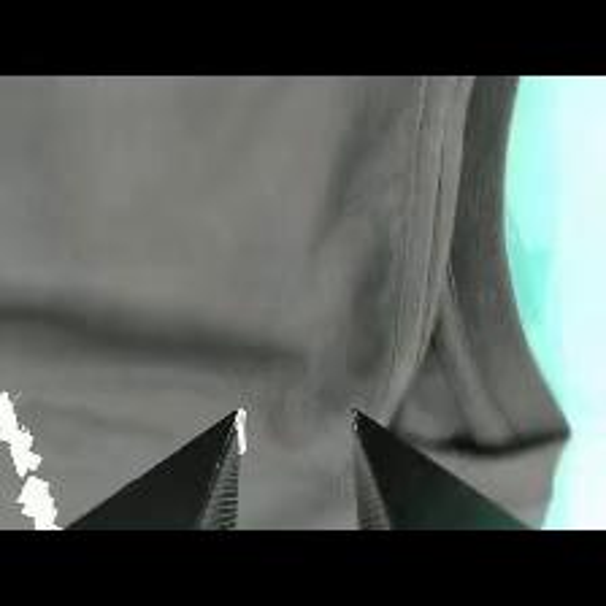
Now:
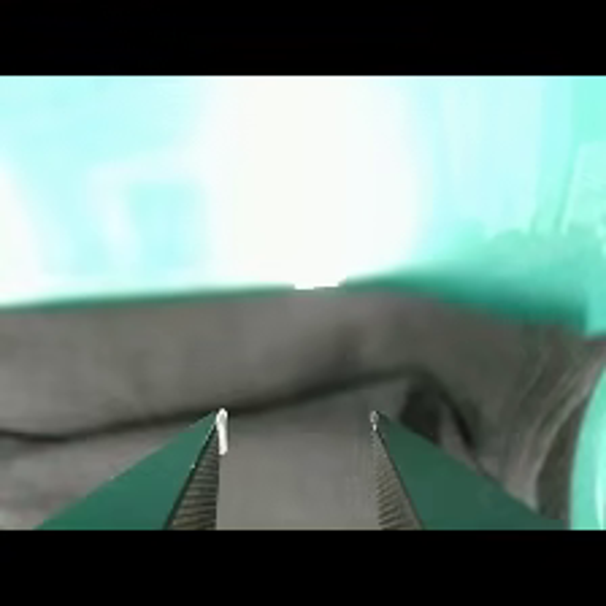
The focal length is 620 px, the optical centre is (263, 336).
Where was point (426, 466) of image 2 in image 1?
on the gripper
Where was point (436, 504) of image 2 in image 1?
on the gripper
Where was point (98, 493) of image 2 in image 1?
on the gripper
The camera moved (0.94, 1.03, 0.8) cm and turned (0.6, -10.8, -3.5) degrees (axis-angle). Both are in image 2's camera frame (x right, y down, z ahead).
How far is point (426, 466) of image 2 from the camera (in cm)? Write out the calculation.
In image 1: it moves with the camera, so can't triangulate
Estimated depth ≈ 12.9 cm
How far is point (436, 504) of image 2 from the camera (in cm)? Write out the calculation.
In image 1: it moves with the camera, so can't triangulate
Estimated depth ≈ 11.6 cm
